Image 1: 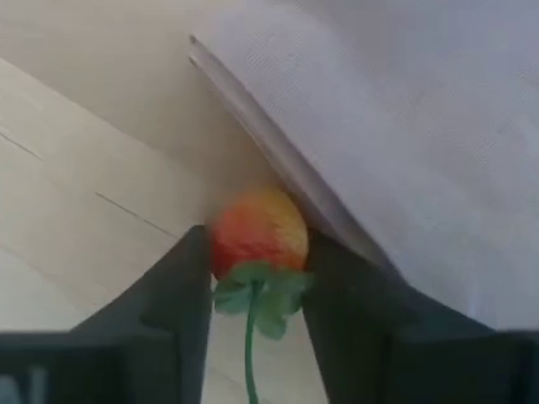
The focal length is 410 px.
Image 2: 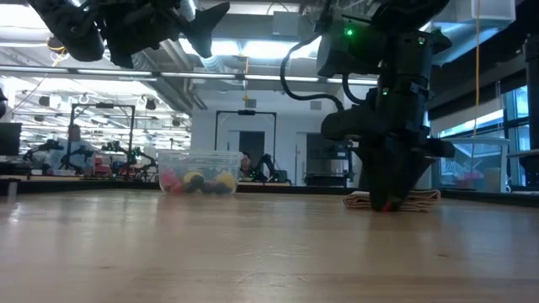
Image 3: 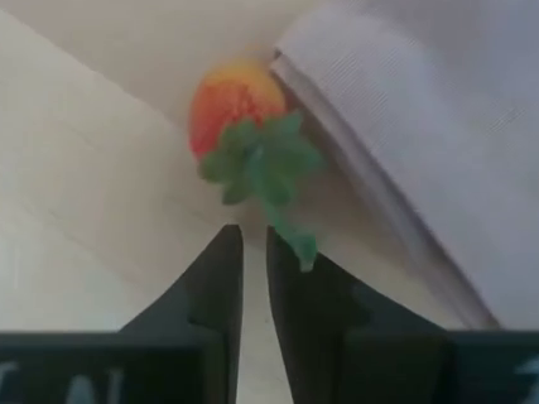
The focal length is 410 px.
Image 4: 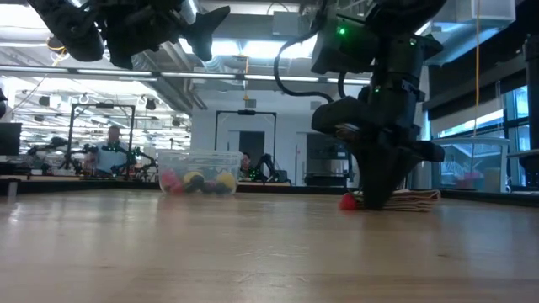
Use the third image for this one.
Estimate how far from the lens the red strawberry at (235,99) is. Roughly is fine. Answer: Maybe 88 millimeters.
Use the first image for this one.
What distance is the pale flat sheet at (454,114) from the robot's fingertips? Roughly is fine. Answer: My estimate: 55 millimeters.
